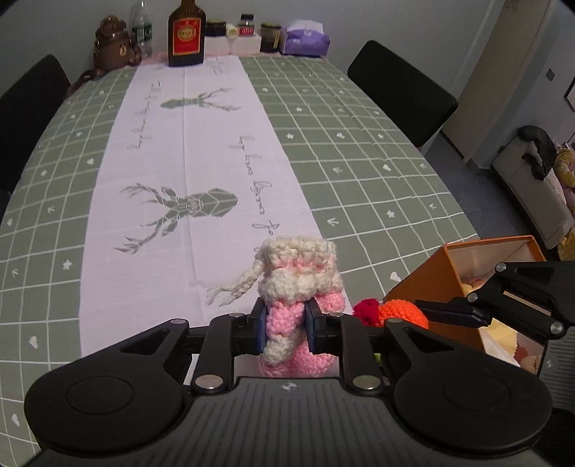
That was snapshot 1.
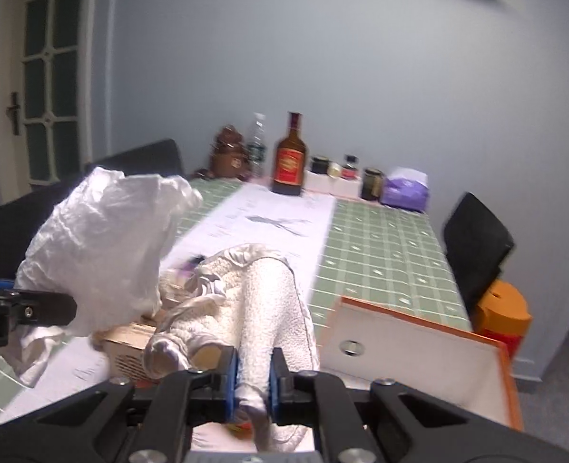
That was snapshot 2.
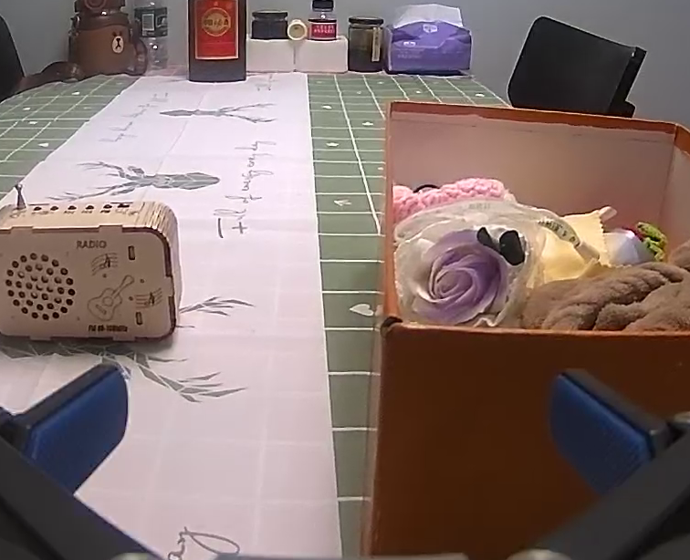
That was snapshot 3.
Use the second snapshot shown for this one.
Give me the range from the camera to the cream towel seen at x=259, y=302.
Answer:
147 mm
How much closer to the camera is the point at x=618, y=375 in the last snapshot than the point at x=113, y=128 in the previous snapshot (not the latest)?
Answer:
1139 mm
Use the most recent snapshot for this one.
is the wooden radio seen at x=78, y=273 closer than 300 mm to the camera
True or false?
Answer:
false
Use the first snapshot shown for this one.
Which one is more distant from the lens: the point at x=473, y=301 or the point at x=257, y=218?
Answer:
the point at x=257, y=218
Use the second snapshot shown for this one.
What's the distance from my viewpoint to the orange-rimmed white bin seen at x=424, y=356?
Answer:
396 mm
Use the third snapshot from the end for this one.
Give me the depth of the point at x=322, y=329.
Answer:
106 mm
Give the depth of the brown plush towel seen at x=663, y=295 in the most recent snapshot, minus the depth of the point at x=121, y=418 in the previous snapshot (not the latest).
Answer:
199 mm
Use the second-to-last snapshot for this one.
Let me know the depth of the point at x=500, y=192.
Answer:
1110 mm
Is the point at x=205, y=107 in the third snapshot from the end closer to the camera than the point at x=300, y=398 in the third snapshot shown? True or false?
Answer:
false
